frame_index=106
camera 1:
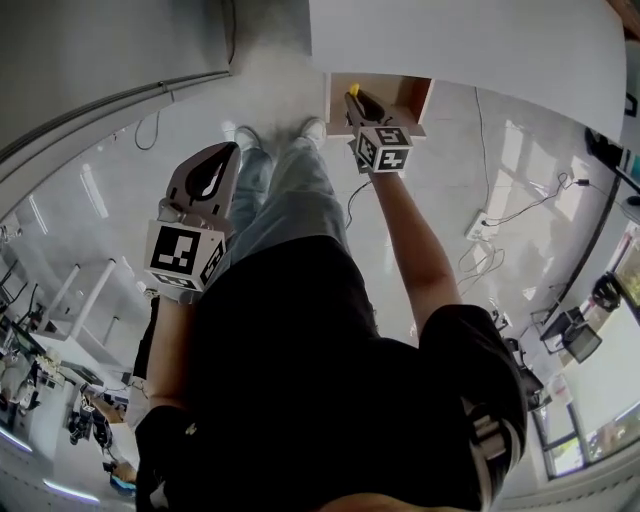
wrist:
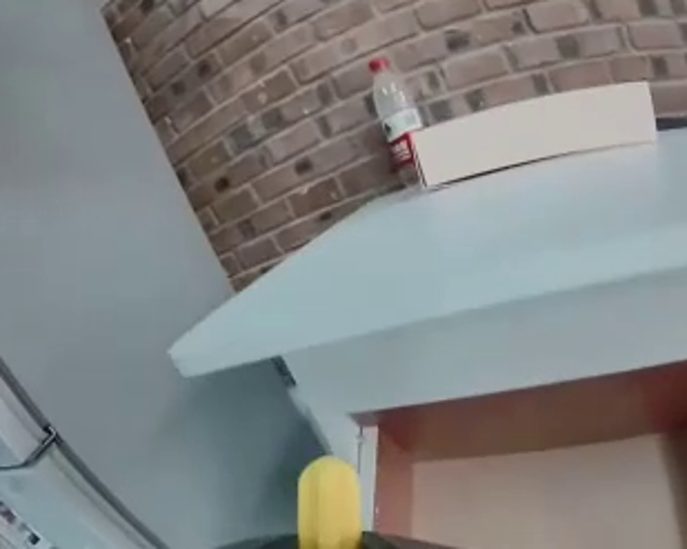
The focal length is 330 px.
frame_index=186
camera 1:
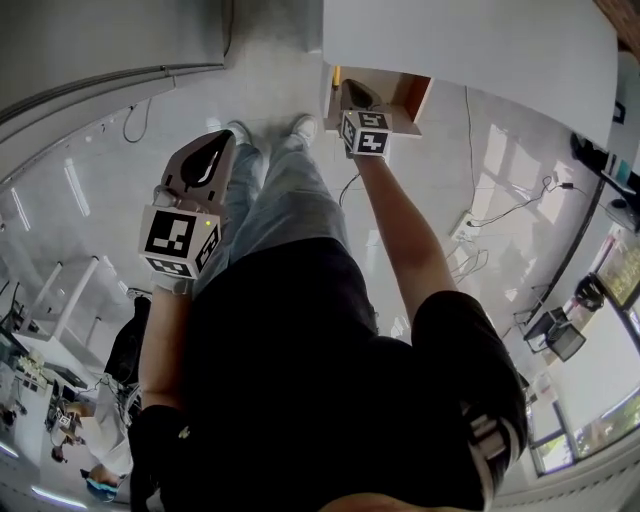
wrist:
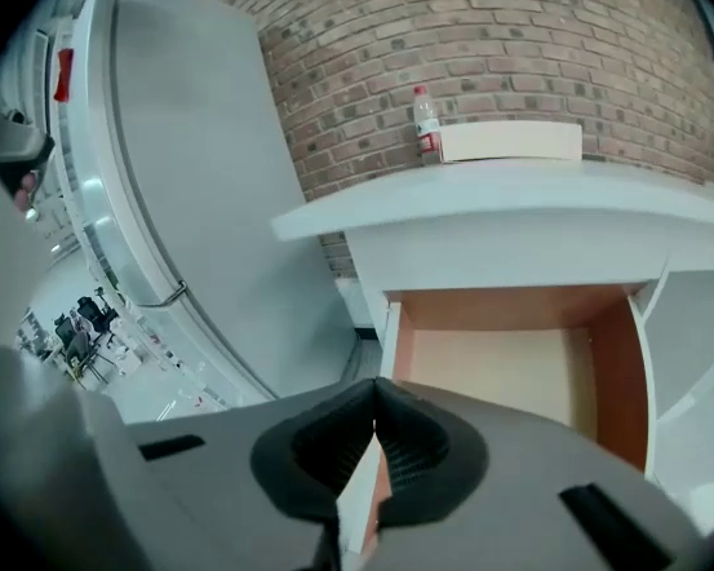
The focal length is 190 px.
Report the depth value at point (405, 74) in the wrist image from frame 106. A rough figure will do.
626 millimetres
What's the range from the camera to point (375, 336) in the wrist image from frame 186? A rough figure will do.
1001 millimetres
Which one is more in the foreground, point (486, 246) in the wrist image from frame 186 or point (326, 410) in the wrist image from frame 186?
point (326, 410) in the wrist image from frame 186
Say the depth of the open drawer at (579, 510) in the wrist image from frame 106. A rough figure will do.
202 millimetres
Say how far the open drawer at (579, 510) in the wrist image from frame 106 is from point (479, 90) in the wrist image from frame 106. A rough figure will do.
666 millimetres
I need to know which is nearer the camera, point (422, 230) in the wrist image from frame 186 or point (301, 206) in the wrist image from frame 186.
point (422, 230) in the wrist image from frame 186
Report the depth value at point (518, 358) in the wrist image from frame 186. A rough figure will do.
216 millimetres
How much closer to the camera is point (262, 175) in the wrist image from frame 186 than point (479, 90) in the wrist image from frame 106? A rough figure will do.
97 millimetres
